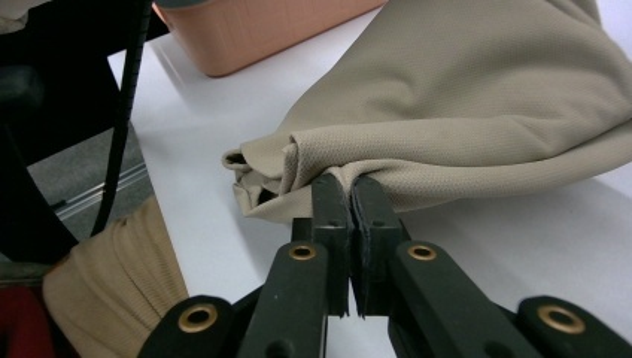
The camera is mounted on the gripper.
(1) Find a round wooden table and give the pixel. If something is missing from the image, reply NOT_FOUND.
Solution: NOT_FOUND
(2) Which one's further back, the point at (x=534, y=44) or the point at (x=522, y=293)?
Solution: The point at (x=522, y=293)
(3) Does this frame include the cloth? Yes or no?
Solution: Yes
